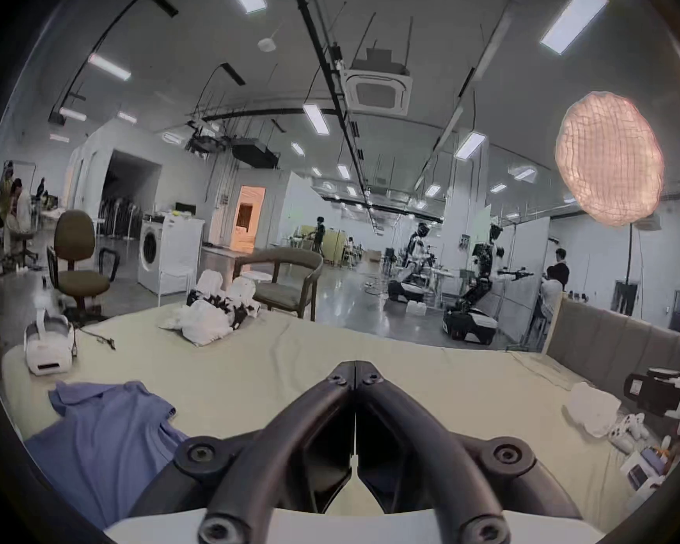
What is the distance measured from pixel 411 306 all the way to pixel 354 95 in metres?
3.56

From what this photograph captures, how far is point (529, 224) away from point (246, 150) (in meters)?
7.29

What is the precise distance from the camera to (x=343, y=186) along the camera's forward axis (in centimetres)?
796.7

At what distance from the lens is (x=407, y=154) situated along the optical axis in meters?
6.69

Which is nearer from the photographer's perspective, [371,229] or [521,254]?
[521,254]

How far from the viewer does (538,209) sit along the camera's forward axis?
5.86 metres

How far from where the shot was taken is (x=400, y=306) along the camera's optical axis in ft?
12.68

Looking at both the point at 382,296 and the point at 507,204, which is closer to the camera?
the point at 382,296

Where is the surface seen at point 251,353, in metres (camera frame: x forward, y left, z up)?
(0.649, 0.287, -0.261)

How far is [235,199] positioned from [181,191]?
196.2cm

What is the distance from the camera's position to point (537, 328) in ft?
8.11

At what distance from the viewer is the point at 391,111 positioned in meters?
3.00

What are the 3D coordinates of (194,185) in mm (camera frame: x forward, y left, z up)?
(5986, 4890, 2813)

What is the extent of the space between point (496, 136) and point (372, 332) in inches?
255.55

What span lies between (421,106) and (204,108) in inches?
272.62

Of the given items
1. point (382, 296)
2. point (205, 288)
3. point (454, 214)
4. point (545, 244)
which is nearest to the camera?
point (205, 288)

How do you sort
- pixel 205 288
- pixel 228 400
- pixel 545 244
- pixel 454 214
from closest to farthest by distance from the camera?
pixel 228 400, pixel 205 288, pixel 545 244, pixel 454 214

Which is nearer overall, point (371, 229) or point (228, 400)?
point (228, 400)

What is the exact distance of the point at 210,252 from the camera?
18.803ft

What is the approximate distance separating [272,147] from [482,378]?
820.3 cm

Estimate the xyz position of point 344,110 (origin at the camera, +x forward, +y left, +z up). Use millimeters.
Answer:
(4081, -44, 3606)

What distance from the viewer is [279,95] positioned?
461.7 cm

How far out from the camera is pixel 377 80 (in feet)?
7.60
